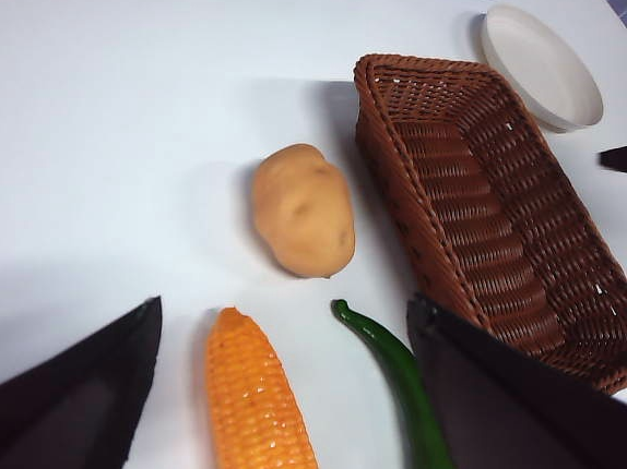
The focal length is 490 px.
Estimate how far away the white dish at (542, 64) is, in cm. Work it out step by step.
Real size ~ 19.9 cm
Opposite edges: (487, 11), (591, 126)
Apparent size = sqrt((591 - 487)**2 + (126 - 11)**2) = 155 px
Distance = focal length * real size / apparent size = 490 * 19.9 / 155 = 62.9 cm
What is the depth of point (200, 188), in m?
0.349
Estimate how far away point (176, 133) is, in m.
0.361
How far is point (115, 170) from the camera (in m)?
0.326
